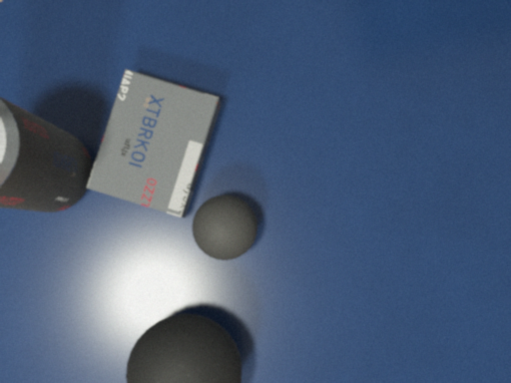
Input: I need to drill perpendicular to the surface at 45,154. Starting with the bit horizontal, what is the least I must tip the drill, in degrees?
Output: around 0 deg
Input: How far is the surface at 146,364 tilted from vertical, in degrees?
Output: around 52 deg
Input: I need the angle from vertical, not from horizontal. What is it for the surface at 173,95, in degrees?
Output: around 90 deg
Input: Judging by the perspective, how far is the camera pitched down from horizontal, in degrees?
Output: around 86 deg
